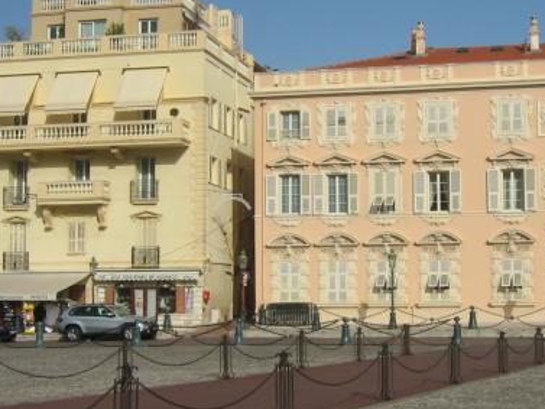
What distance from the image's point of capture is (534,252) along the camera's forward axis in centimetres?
4555

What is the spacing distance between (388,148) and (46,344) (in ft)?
54.9

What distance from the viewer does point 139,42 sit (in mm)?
49618

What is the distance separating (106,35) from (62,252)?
9.94 metres

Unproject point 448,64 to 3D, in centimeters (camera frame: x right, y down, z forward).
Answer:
(729, -580, 4690)

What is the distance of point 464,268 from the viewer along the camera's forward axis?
46126mm

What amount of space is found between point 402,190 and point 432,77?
4874 millimetres

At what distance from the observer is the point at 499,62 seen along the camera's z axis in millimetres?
46531

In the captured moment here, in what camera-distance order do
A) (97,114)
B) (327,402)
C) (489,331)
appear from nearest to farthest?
(327,402) < (489,331) < (97,114)

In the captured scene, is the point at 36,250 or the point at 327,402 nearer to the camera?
the point at 327,402

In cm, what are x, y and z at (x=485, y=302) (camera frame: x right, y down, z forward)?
(860, 398, 4569)

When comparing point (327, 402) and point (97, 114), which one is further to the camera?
point (97, 114)

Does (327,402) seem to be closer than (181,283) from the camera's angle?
Yes

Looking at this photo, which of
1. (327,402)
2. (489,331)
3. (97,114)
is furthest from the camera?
(97,114)

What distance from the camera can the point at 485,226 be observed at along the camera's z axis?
4610 cm

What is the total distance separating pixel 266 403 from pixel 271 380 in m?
4.21

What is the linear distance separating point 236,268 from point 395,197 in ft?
29.4

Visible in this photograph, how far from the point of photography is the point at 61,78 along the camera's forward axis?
5008cm

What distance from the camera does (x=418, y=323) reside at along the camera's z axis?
46282 millimetres

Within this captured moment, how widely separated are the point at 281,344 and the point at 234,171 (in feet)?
57.2

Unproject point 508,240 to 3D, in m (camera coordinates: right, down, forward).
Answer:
(9.54, 1.46, 45.70)

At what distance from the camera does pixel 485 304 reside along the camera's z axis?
4569 cm

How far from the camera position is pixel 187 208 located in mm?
48020
